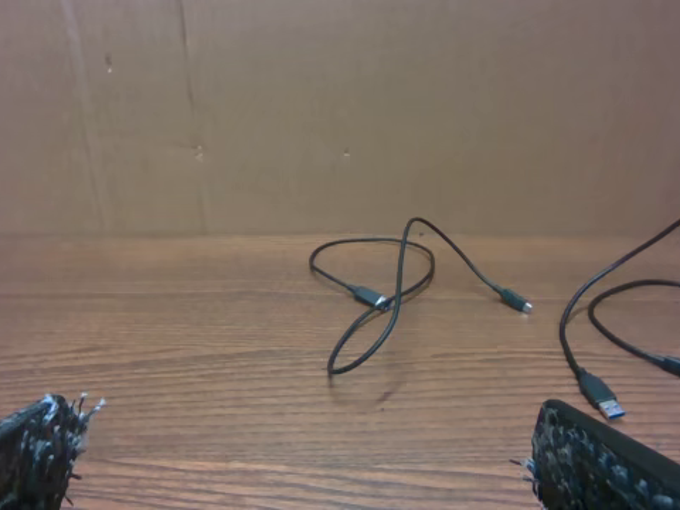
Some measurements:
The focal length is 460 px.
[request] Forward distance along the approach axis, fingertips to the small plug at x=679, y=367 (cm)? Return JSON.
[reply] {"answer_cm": 22.6}
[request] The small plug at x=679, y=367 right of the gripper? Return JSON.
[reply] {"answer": true}
